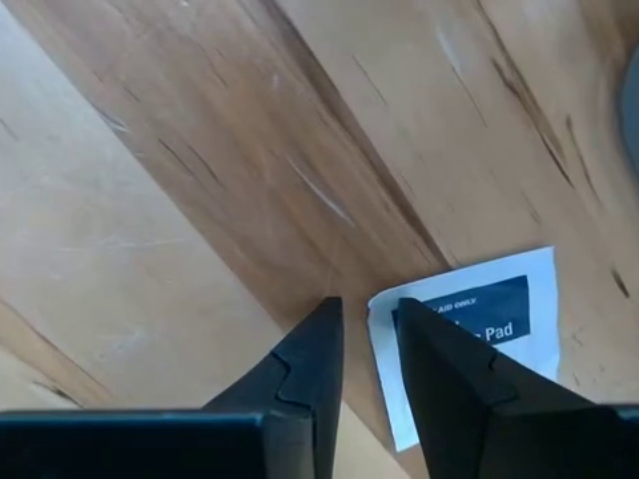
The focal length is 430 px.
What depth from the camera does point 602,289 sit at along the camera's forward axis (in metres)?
0.116

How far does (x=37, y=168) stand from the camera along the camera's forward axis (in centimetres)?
9.2

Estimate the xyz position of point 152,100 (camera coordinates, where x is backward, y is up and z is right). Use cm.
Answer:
(-9.0, 2.9, -3.5)

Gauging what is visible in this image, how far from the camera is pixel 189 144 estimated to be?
0.094 meters

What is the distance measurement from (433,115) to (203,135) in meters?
0.051

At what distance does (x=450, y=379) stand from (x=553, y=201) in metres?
0.062

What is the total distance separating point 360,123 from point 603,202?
0.220 feet

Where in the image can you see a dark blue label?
(478, 331)

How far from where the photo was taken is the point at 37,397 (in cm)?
10.8

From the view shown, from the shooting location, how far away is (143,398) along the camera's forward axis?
111mm

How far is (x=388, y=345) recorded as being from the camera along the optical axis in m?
0.113

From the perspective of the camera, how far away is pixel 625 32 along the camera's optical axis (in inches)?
3.77

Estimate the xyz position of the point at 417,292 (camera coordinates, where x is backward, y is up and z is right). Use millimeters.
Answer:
(-109, -13, 25)

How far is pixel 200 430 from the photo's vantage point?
0.034 metres

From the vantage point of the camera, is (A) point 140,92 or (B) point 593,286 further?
(B) point 593,286

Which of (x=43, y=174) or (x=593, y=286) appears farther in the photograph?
(x=593, y=286)

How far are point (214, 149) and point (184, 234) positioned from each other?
0.021 m
